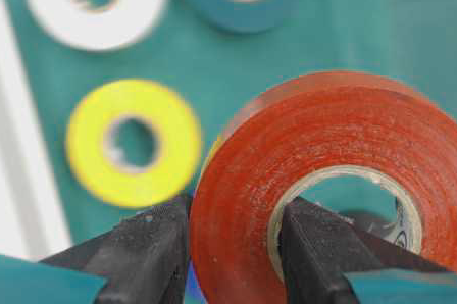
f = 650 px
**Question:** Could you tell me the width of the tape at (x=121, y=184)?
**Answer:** I'd estimate 0.081 metres.

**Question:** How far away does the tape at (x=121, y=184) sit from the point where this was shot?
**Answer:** Roughly 0.390 metres.

